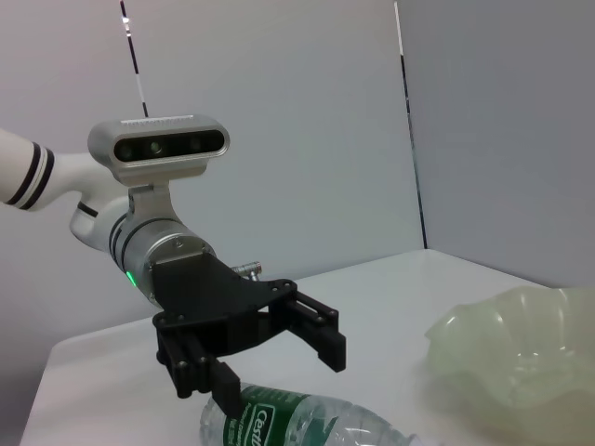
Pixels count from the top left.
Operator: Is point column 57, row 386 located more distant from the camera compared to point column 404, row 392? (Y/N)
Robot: Y
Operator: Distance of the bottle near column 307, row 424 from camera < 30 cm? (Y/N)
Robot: N
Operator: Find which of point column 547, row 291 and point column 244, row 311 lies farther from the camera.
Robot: Point column 547, row 291 is the farther one.
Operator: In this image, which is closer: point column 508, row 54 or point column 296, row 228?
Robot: Point column 508, row 54 is the nearer one.
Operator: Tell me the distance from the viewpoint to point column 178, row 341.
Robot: Somewhere near 27.9 cm.
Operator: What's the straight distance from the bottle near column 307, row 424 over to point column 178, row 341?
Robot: approx 13.6 cm
